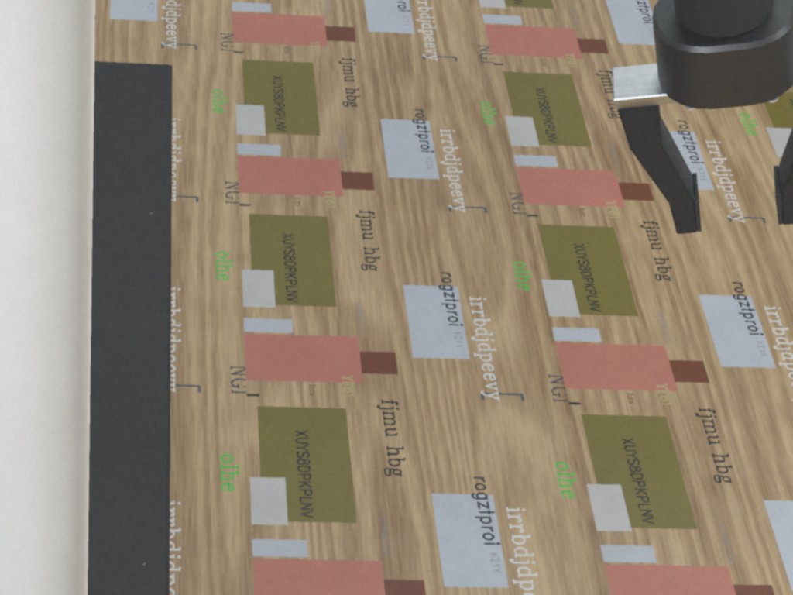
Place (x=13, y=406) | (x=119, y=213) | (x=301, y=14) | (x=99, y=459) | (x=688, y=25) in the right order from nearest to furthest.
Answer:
(x=13, y=406) < (x=688, y=25) < (x=99, y=459) < (x=119, y=213) < (x=301, y=14)

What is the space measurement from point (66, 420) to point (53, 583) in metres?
0.068

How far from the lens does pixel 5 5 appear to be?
0.543 metres

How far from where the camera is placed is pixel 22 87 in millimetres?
559

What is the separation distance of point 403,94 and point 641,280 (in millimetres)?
461

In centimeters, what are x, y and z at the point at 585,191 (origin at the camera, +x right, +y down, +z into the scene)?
(23.5, -13.1, 261.4)

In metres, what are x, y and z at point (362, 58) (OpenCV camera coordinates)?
(-0.046, -0.320, 2.812)

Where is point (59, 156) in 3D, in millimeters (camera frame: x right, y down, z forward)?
(-93, -39, 578)

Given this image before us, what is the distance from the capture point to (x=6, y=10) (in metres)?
0.544

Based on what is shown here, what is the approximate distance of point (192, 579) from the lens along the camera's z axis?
2.018m

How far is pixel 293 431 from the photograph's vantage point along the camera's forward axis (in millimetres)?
2203

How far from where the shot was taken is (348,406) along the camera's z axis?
224.4 cm

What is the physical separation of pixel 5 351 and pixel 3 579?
9.5cm

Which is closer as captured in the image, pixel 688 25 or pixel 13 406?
pixel 13 406

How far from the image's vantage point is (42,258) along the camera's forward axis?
595mm

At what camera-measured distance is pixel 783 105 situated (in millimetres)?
2827

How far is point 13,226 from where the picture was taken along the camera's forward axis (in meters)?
0.586

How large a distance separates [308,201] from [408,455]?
459 mm

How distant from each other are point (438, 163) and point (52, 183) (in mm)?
2060

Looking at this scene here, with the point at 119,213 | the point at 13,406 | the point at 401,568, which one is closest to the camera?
the point at 13,406

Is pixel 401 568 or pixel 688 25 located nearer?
pixel 688 25

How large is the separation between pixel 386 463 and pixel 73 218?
1.596 metres
